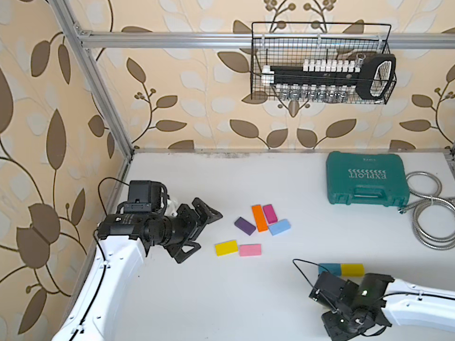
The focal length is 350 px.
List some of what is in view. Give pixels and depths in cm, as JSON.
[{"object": "green plastic tool case", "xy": [352, 178], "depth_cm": 108.6}, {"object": "black white tool in basket", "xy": [316, 80], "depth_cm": 86.0}, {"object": "magenta block", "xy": [271, 217], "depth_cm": 104.8}, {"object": "orange block", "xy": [257, 209], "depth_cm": 106.6}]
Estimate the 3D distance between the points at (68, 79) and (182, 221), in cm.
57.1
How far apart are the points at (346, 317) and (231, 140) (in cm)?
76.0
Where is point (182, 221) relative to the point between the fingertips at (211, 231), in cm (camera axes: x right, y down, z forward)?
-4.5, -3.4, -9.1
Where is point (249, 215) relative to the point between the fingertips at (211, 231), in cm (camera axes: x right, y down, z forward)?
7.3, -1.5, 24.8
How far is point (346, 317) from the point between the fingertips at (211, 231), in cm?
34.8
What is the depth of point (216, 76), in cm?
104.6
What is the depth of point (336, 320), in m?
0.73
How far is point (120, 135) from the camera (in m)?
1.21
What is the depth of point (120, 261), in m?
0.51
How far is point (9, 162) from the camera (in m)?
0.72
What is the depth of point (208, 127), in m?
1.20
